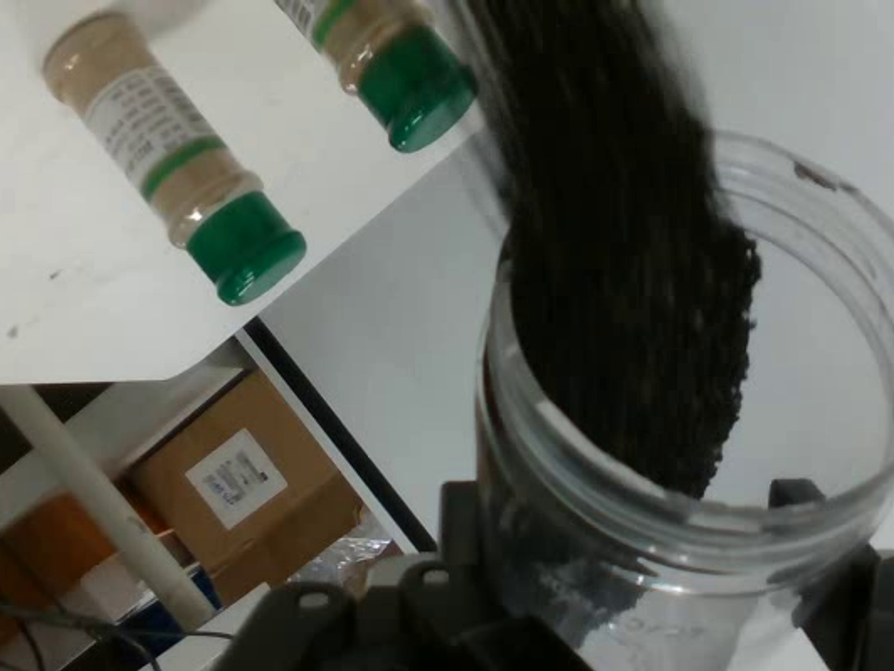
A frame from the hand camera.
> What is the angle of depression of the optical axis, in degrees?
8 degrees.
